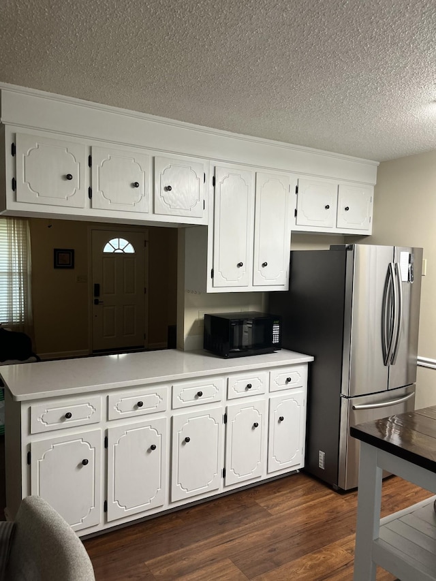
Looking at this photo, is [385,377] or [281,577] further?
[385,377]

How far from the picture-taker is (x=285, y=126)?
2924 millimetres

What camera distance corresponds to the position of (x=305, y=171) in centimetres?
349

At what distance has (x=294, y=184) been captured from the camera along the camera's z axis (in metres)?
3.45

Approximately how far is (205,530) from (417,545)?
1.20 meters

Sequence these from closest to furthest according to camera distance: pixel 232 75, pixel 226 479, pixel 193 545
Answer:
pixel 232 75 < pixel 193 545 < pixel 226 479

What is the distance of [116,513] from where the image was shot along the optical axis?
2.52 metres

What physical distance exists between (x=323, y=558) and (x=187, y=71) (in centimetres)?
260

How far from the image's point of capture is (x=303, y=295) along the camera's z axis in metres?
3.37

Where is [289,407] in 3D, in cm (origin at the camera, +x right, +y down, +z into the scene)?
(52, 85, 323)

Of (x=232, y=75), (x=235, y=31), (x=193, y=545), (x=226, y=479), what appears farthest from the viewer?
(x=226, y=479)

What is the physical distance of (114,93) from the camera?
2.39 m

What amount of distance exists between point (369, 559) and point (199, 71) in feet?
7.66

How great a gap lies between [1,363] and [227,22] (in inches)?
198

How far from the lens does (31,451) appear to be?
2.26 metres

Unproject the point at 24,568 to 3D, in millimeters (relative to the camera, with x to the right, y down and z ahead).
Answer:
(-464, 665, 1070)

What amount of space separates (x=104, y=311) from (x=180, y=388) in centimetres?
435

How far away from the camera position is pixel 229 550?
97.3 inches

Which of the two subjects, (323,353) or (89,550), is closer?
(89,550)

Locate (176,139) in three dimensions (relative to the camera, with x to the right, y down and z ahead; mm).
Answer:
(-268, -969, 2865)

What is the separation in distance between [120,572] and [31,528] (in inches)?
56.6

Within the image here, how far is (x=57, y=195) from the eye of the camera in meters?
2.49

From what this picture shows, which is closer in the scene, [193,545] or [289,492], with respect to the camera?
[193,545]
